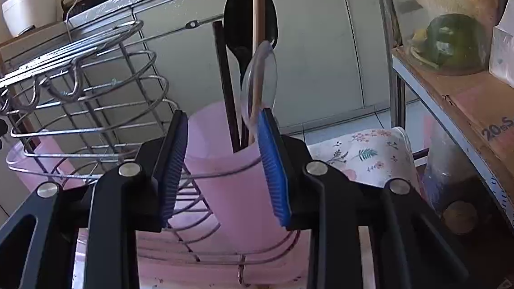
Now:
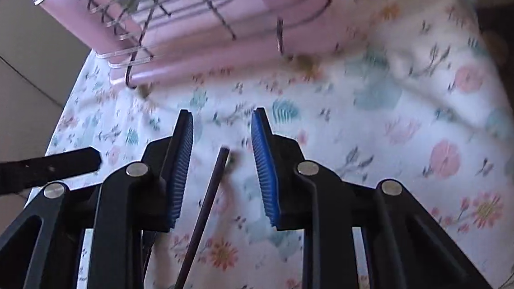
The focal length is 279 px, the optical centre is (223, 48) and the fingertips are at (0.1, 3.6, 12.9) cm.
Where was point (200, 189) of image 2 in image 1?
out of view
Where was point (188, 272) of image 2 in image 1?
out of view
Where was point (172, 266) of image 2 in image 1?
out of view
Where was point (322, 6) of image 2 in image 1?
[284, 251]
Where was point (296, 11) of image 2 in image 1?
[259, 256]
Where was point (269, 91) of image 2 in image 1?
out of view
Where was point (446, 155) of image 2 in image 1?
out of view
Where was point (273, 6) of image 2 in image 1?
[237, 251]
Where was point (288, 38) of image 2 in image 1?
[248, 271]
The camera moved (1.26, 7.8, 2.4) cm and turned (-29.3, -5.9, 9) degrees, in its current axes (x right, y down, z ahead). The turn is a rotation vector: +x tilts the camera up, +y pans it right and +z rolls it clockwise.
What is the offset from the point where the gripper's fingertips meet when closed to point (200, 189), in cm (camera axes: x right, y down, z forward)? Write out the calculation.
Match in image 1: out of view, so can't triangulate
Depth ~ 19.9 cm
Right of the camera ~ -1.8 cm
Down from the camera ~ 11.1 cm
Offset = (right, down, depth) - fingertips = (-1.8, 11.1, 19.9) - (0.1, 3.6, 12.9) = (-1.9, 7.5, 7.0) cm
If I closed now, would that point be between the fingertips? no
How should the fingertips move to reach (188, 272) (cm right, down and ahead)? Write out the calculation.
Match in image 1: out of view, so can't triangulate
Depth ~ 14.4 cm
Right of the camera ~ -2.4 cm
Down from the camera ~ 15.4 cm
Offset = (right, down, depth) - fingertips = (-2.4, 15.4, 14.4) - (0.1, 3.6, 12.9) = (-2.5, 11.8, 1.5) cm
If I closed now, would that point be between the fingertips? no
